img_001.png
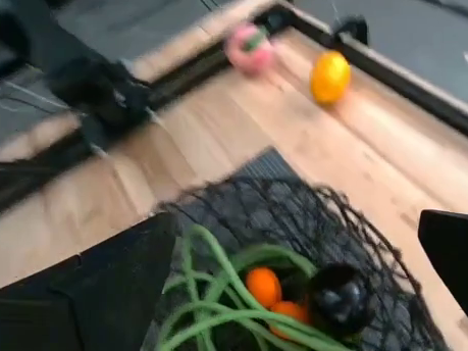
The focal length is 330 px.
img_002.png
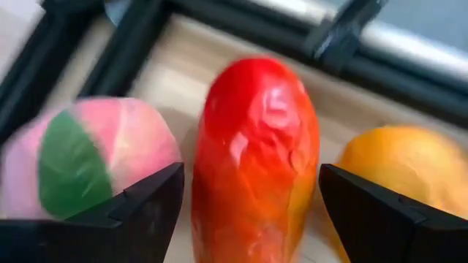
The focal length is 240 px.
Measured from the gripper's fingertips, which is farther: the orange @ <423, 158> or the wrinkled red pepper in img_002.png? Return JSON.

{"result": "orange"}

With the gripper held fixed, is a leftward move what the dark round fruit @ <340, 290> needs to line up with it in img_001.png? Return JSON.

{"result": true}

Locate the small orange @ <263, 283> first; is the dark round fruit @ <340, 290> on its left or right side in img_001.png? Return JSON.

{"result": "right"}

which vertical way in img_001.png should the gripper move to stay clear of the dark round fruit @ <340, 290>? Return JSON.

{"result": "up"}

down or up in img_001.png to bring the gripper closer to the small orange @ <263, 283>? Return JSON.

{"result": "down"}

